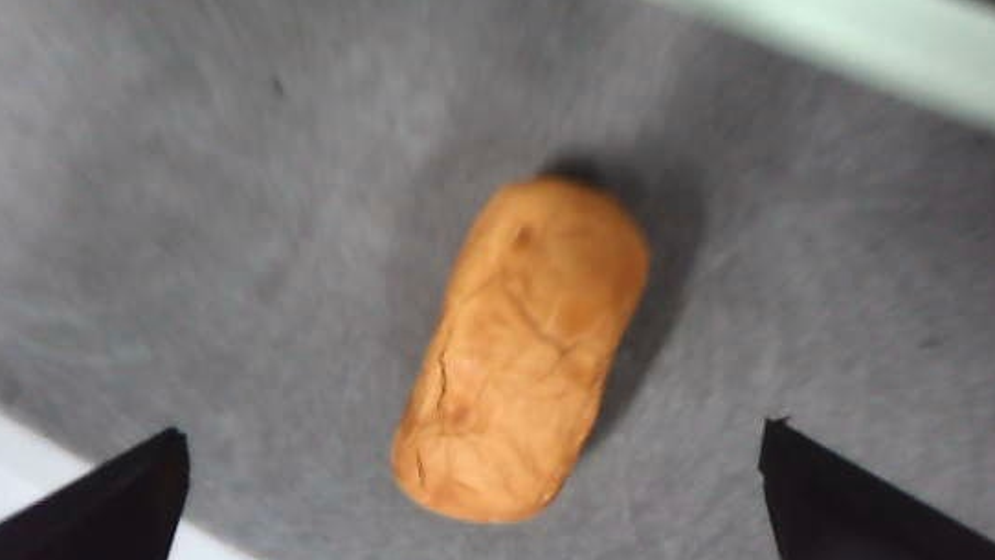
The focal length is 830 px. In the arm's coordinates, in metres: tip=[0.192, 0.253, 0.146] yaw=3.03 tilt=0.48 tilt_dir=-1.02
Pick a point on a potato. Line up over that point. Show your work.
Potato: at (524, 347)
Spot straight below the gripper: (572, 383)
Gap right in the picture: about -0.011 m
Gap up in the picture: about 0.008 m
Picture right, in the arm's axes = (cos(yaw), sin(yaw)) = (cos(3.03), sin(3.03)) = (-0.994, 0.111)
Picture up, in the arm's axes = (-sin(yaw), cos(yaw)) = (-0.111, -0.994)
Move = gap right * picture right + gap up * picture up = -0.011 * (-0.994, 0.111) + 0.008 * (-0.111, -0.994) = (0.010, -0.009) m
Target = tip + move = (0.192, 0.253) + (0.010, -0.009) = (0.202, 0.244) m
Distance to move = sqrt(0.010^2 + (-0.009)^2) = 0.013 m
Lined up already (within 0.02 m)? 0.013 < 0.02, so yes
